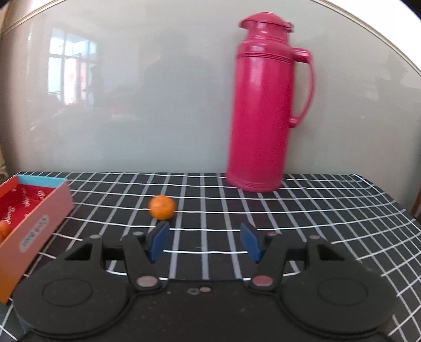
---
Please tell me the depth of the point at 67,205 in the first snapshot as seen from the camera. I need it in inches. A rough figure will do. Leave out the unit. 11
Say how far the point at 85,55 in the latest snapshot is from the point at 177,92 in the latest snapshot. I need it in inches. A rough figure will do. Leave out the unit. 11
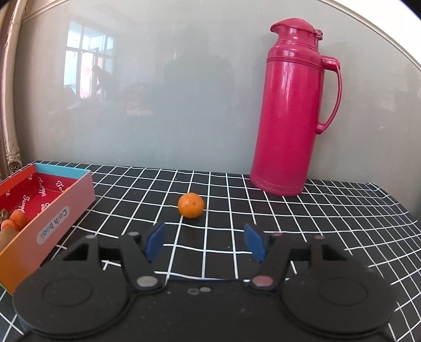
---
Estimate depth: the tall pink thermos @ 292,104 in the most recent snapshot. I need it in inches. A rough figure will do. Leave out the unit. 13
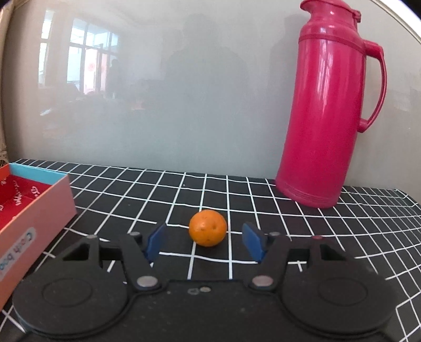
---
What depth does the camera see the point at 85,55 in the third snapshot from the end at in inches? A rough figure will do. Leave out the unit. 14
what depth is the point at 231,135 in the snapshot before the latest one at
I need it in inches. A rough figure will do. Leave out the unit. 18
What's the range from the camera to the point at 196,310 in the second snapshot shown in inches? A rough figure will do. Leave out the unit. 2
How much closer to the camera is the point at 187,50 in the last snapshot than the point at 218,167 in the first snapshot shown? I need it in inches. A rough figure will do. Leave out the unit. 8
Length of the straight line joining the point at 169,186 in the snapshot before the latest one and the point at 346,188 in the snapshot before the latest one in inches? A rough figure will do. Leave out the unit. 18
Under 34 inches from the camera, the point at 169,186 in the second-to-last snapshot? yes
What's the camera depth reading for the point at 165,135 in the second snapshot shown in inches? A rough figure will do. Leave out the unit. 18
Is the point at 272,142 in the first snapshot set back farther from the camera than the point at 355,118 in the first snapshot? no
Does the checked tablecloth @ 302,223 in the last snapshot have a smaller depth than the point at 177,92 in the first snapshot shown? yes
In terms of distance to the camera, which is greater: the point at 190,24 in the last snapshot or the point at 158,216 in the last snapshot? point at 190,24 in the last snapshot
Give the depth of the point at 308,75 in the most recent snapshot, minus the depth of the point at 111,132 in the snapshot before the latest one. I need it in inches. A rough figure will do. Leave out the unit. -9
